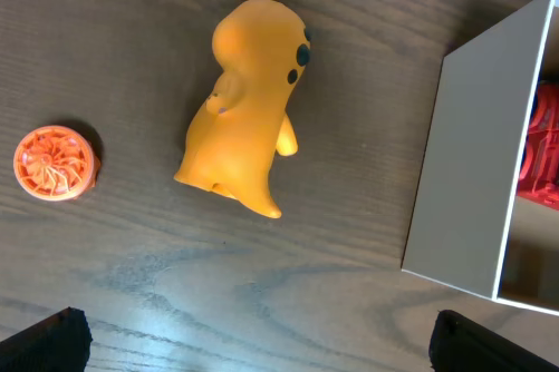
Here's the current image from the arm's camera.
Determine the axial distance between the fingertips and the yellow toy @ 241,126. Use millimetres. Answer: 146 mm
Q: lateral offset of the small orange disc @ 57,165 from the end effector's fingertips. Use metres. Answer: Left by 0.13 m
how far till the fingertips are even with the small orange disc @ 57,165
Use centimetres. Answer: 16 cm
